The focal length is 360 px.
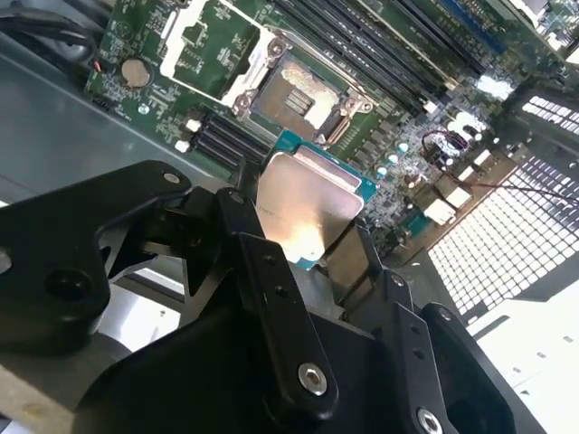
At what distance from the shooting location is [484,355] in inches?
3.87

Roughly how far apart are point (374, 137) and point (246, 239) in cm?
22.9

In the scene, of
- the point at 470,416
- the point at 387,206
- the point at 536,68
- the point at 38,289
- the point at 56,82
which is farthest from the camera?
the point at 387,206

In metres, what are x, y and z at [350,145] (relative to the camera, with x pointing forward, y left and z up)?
(0.301, -0.052, 0.060)

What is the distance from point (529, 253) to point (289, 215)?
180 millimetres

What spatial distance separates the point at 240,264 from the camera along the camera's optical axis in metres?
0.084

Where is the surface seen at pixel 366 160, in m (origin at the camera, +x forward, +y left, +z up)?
(0.308, -0.067, 0.048)

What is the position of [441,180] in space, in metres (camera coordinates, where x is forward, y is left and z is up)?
(0.313, -0.134, 0.031)

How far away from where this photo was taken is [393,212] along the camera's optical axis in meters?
0.336

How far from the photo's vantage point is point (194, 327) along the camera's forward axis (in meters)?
0.071

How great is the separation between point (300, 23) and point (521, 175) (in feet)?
0.654

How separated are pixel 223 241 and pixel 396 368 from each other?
0.167 feet

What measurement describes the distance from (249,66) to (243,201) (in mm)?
182

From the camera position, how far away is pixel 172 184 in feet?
0.333

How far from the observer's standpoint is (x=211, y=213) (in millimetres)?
107

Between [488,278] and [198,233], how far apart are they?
224mm

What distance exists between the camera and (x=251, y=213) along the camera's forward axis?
10.6 centimetres

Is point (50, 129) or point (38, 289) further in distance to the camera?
point (50, 129)

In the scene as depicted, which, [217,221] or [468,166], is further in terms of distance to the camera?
[468,166]

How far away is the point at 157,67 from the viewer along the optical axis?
268mm

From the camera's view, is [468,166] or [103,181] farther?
[468,166]

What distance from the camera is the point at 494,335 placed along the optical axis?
0.229 meters

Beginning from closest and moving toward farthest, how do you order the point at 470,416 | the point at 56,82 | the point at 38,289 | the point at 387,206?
the point at 38,289 < the point at 470,416 < the point at 56,82 < the point at 387,206
